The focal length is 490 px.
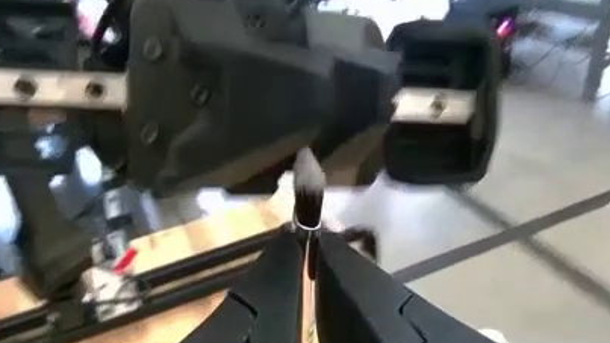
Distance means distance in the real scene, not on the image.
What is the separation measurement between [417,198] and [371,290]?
2.30 meters

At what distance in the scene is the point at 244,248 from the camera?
2.398 ft

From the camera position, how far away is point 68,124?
15.9 cm

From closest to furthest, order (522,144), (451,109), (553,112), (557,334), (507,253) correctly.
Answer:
(451,109) → (557,334) → (507,253) → (522,144) → (553,112)

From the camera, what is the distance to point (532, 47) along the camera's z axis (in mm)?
3393

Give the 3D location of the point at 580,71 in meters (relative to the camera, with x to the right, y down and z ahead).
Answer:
(1.720, -0.627, 3.205)

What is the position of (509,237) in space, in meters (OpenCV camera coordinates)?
(0.807, 0.264, 2.017)

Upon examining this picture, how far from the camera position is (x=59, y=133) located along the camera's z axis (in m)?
0.16

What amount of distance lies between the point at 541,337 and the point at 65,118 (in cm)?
173.4

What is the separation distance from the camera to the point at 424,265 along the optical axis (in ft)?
6.32

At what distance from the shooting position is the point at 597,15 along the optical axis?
111.23 inches

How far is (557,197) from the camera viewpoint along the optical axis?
222.3 centimetres

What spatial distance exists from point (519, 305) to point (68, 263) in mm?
1560

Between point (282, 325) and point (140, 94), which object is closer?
point (282, 325)

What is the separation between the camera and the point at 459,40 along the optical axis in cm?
18.8

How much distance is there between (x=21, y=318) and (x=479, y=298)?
4.939 feet

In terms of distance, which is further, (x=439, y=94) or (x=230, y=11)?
(x=439, y=94)
